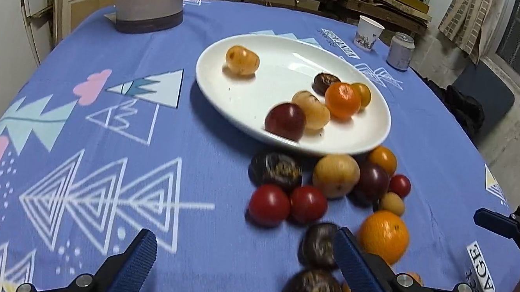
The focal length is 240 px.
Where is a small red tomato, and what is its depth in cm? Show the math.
Position in the image: (269, 205)
Edge pixels: (254, 221), (283, 191)
Span in the image = sqrt((283 - 254)^2 + (221 - 191)^2) = 42 px
Real span: about 3.1 cm
Depth = focal length * real span / span in the image = 240 * 3.1 / 42 = 17.7 cm
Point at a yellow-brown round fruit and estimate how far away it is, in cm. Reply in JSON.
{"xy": [336, 173], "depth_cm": 18.7}
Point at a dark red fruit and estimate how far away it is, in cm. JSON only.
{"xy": [399, 182], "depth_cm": 21.5}
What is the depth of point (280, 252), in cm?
17.5
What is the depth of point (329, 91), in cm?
26.9
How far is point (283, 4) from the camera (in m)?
1.200
